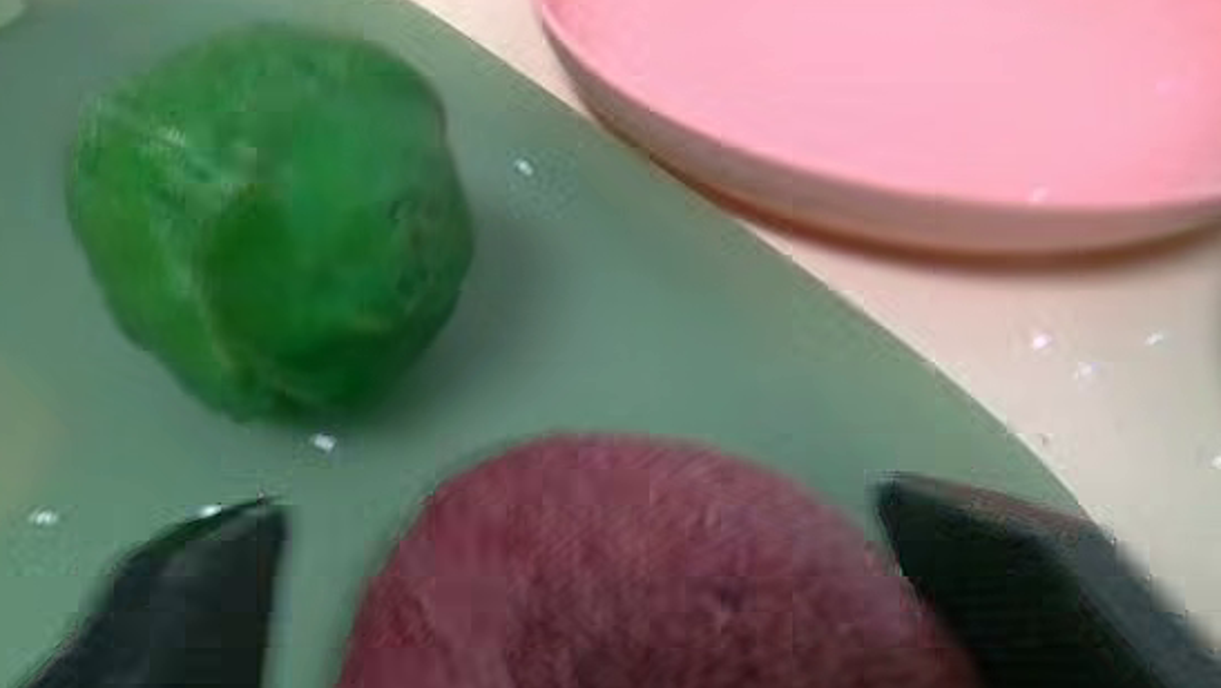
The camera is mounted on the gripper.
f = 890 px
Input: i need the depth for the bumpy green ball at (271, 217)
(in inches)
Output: 4.5 inches.
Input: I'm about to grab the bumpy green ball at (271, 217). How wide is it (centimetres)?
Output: 5.4 centimetres.
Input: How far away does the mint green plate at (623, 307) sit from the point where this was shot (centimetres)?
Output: 16.5 centimetres.
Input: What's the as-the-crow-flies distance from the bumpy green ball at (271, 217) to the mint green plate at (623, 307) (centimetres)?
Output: 7.4 centimetres.
